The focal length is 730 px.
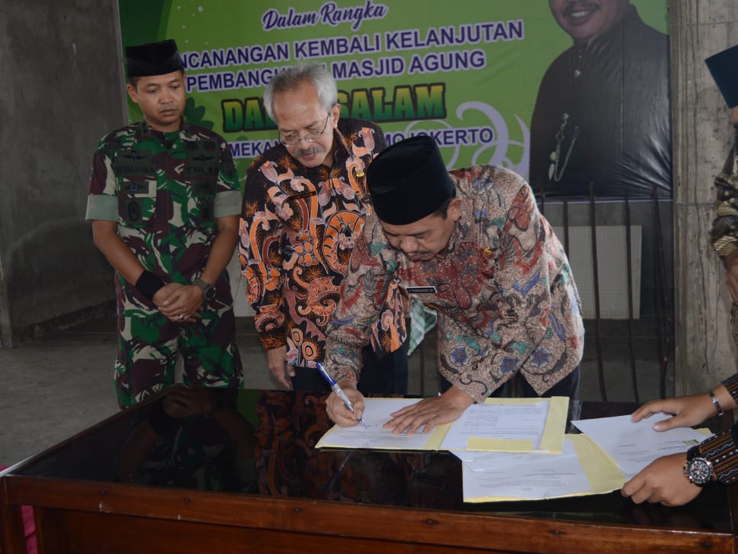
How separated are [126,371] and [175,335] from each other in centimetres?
21

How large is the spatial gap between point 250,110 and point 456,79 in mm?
1597

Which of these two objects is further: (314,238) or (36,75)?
(36,75)

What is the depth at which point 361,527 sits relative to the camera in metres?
1.25

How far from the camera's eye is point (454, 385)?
66.8 inches

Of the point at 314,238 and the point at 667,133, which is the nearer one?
the point at 314,238

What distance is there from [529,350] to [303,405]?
581mm

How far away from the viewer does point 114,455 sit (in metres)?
1.61

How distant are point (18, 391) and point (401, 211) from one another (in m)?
4.10

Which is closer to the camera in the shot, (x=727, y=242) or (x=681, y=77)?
(x=727, y=242)

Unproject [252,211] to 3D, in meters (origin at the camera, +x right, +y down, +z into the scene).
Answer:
(-0.36, -0.20, 2.26)

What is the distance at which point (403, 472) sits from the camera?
139 centimetres

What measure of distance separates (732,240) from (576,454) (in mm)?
1003

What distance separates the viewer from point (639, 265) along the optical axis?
5567 millimetres

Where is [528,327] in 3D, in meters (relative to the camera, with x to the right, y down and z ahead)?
(0.37, 0.12, 1.69)

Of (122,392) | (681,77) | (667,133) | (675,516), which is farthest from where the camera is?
(667,133)

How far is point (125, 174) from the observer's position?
8.55ft

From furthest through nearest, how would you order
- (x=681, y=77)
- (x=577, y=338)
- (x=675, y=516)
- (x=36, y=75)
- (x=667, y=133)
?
(x=36, y=75)
(x=667, y=133)
(x=681, y=77)
(x=577, y=338)
(x=675, y=516)

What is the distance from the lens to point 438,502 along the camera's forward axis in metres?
1.26

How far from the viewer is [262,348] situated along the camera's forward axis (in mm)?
5375

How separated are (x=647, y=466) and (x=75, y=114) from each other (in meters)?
6.62

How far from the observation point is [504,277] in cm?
169

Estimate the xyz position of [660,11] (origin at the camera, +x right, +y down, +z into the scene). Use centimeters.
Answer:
(199, -182, 502)
